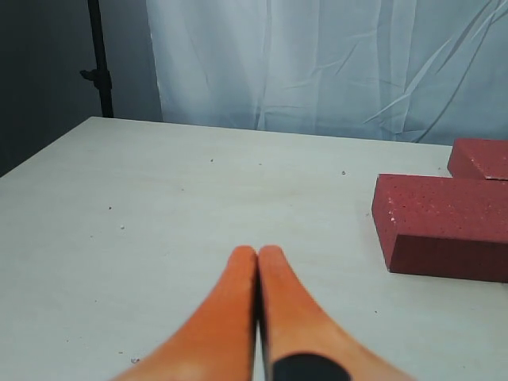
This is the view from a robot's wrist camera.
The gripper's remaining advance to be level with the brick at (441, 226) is 23.7 centimetres.
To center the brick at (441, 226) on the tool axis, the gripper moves 18.0 centimetres right and 11.1 centimetres down.
